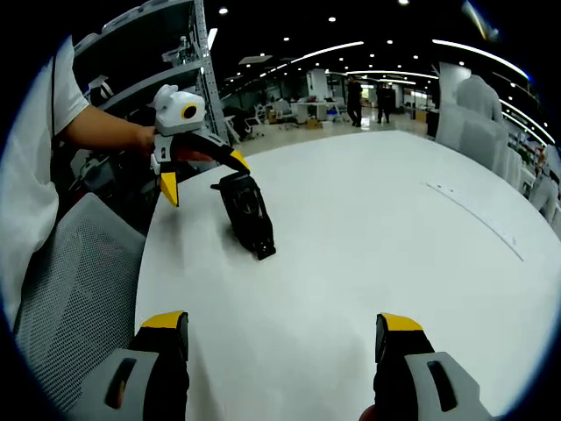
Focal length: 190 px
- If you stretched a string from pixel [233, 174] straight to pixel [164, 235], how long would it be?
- 19.7 cm
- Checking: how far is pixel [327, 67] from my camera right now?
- 435.8 cm
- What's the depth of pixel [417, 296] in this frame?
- 14.1 cm
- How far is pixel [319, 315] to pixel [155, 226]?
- 38.1 cm
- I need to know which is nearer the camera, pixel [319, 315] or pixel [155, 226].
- Pixel [319, 315]
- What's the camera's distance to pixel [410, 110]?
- 389.4 cm
